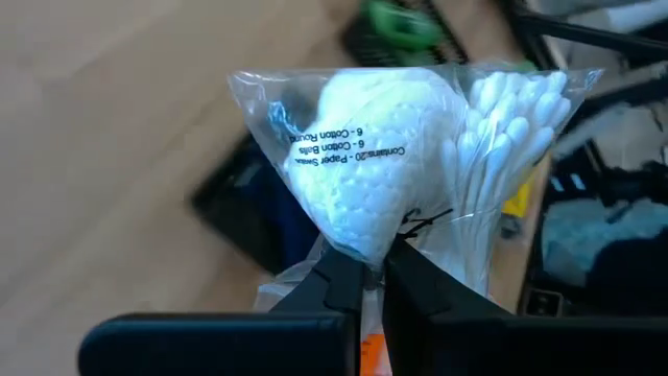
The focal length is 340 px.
the point at 29,182 vs the point at 365,61, which is further away
Format: JSON
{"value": "point at 365,61"}
What's the depth of the point at 360,207 in this frame in mm? Format: JSON
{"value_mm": 88}
For the point at 468,33 and the point at 362,218, which is farther from the camera? Format: JSON
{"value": "point at 468,33"}
